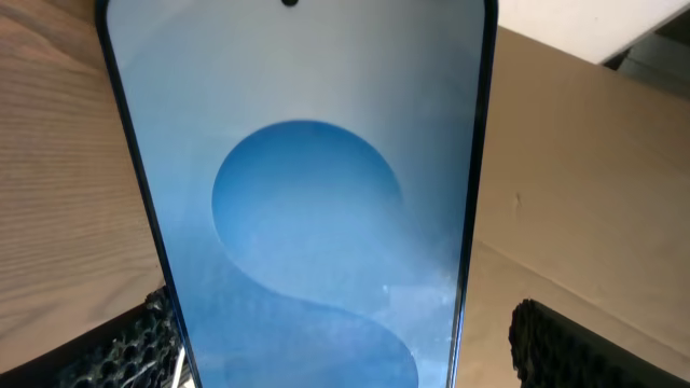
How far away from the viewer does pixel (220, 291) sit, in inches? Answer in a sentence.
From the viewpoint of this photo, pixel (220, 291) is 3.6 in away.
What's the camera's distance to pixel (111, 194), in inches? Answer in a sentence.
In this image, the depth of pixel (111, 194) is roughly 10.1 in.
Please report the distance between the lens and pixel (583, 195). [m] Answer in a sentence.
The estimated depth of pixel (583, 195) from the camera is 0.678 m.
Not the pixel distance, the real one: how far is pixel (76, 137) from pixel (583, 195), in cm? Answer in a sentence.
The Euclidean distance from pixel (76, 137) to pixel (583, 195) measures 78.2 cm.
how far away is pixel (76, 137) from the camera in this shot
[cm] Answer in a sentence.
From the lens, pixel (76, 137) is about 20.9 cm away.
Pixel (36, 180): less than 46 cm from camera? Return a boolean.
true
